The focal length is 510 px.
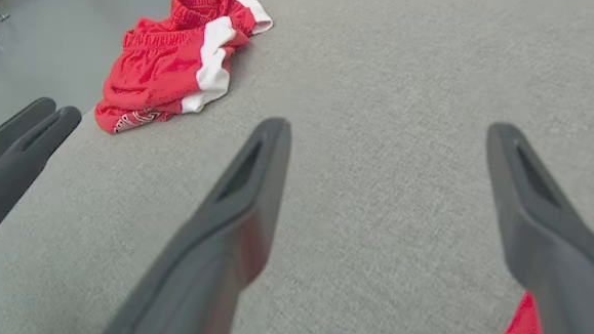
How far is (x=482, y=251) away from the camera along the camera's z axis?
0.242 m

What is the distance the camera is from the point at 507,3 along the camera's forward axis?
0.388 meters

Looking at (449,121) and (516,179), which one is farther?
(449,121)

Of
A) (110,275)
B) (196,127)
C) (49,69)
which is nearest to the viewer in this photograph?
(110,275)

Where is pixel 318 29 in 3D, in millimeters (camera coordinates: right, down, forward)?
(20, -132, 473)

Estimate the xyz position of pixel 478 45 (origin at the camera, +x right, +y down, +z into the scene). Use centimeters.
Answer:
(13.6, -9.2, 35.4)

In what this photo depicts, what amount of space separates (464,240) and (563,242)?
185mm

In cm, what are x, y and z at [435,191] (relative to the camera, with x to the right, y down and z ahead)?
(7.8, 1.4, 27.8)

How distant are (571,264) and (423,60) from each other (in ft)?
1.039

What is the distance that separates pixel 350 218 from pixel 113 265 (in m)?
0.174

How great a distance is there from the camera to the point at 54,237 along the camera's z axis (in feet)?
1.407

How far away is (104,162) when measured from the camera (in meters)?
0.466

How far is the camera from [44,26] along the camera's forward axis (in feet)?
7.655

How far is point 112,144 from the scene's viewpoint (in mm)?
483

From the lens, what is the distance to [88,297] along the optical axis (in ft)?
1.197

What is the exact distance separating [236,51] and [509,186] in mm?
449

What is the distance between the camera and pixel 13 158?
27.7 cm

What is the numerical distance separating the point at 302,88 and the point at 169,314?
0.347 meters

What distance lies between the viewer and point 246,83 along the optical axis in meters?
0.452

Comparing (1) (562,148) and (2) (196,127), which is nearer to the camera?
(1) (562,148)

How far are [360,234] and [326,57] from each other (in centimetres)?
19.4

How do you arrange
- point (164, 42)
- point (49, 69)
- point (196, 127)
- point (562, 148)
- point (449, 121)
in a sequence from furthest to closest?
point (49, 69), point (164, 42), point (196, 127), point (449, 121), point (562, 148)

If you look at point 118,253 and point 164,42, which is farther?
point 164,42
